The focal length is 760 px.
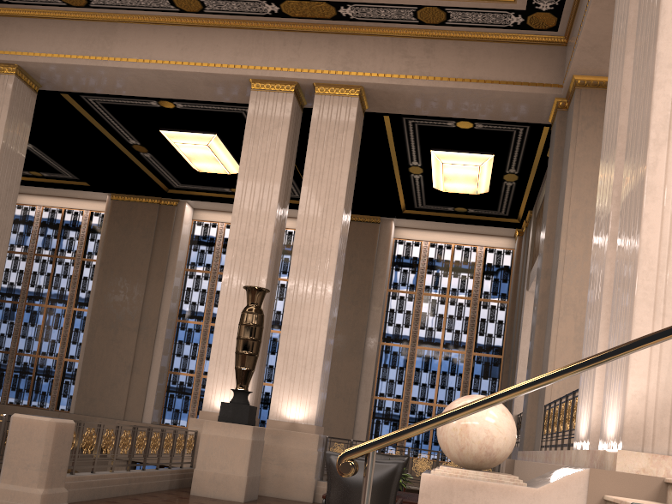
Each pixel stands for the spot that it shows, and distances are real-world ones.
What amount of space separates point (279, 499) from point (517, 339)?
769cm

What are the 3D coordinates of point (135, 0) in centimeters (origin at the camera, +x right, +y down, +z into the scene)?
(-310, -386, 1238)

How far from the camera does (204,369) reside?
1892 cm

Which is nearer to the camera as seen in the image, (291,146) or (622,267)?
(622,267)

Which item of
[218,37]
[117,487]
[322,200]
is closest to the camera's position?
[117,487]

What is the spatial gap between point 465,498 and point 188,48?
10.0m

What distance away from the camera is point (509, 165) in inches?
580

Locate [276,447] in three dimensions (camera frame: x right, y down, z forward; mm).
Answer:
(-856, 2793, 10573)

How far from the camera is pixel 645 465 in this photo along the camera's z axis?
4.12 m

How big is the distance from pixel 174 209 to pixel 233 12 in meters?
8.04

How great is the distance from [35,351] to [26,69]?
8985 mm

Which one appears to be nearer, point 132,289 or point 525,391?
point 525,391

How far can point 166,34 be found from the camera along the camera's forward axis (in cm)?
1267

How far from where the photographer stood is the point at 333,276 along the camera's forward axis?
11400 mm

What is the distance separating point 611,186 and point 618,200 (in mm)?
143

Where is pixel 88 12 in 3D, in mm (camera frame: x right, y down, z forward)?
(-4001, -3837, 12916)

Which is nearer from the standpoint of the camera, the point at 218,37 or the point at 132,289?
the point at 218,37

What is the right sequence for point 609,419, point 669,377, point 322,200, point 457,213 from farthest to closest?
point 457,213 > point 322,200 > point 609,419 > point 669,377

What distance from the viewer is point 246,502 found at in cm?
919

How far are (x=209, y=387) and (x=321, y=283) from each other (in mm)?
2301

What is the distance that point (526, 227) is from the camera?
17.3 m

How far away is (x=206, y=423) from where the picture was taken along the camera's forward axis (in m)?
9.49

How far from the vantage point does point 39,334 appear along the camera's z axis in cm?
1980
